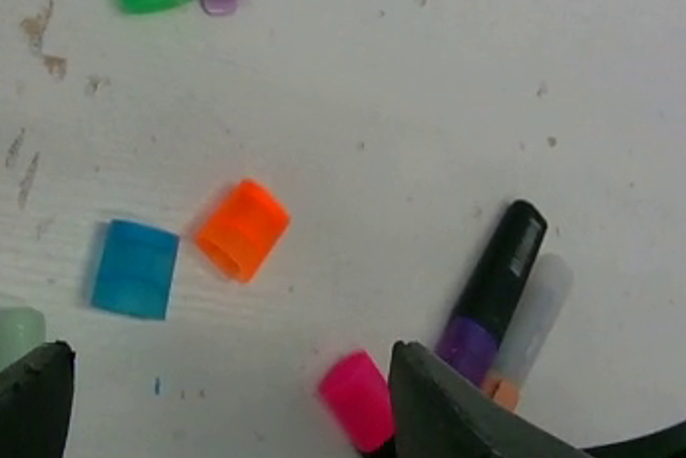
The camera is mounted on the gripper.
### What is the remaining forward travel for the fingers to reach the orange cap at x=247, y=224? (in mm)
112 millimeters along the approach axis.

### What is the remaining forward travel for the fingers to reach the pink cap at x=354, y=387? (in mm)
75 millimeters along the approach axis.

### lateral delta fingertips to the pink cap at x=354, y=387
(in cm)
That's 3.6 centimeters right.

